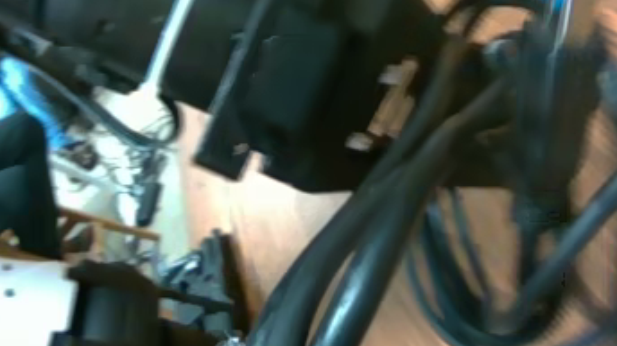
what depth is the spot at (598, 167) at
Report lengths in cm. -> Maybe 34.9 cm.
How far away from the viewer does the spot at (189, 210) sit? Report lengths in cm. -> Close to 66.4 cm.
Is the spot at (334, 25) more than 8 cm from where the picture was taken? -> Yes
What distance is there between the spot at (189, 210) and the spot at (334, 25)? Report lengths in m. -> Around 0.550 m.
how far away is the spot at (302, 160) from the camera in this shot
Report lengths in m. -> 0.159 m or so.
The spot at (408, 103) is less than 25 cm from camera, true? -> Yes
